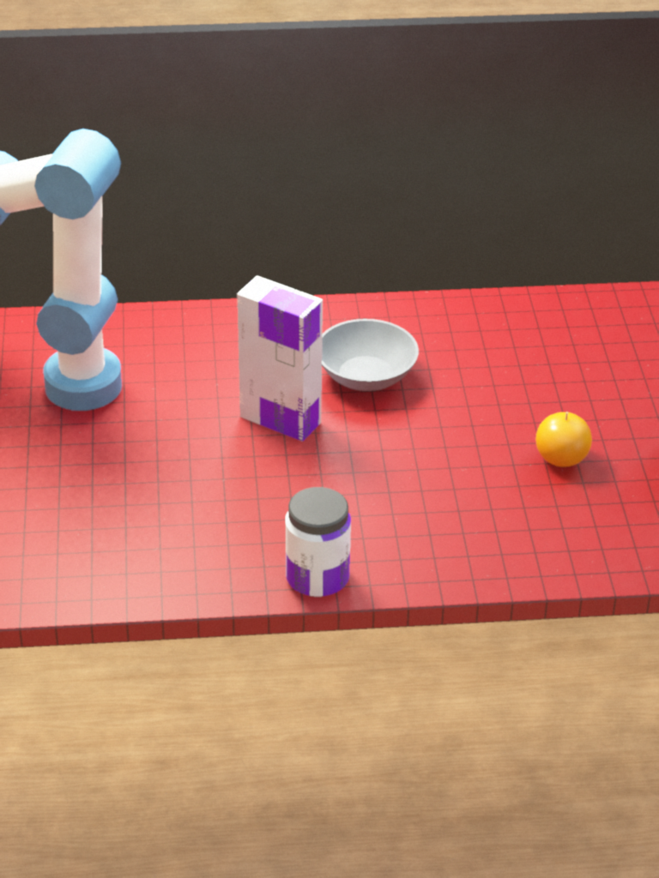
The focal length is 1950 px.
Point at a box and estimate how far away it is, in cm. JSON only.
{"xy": [280, 357], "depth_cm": 221.3}
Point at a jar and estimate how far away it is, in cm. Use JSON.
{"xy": [317, 541], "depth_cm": 201.7}
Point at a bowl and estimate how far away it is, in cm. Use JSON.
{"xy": [367, 353], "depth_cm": 239.4}
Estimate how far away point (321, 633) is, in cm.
319.4
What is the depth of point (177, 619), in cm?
204.6
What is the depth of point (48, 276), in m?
2.796
